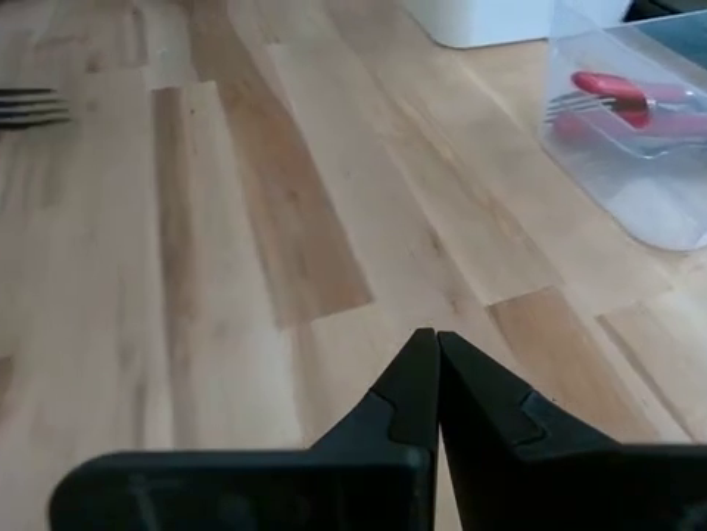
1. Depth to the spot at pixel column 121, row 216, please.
around 10.2 in
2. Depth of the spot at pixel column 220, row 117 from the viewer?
around 12.7 in
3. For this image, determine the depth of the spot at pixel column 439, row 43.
around 15.3 in
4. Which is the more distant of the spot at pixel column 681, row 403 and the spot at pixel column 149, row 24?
the spot at pixel column 149, row 24
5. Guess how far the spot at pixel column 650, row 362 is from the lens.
around 7.3 in
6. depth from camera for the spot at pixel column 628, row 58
around 7.7 in
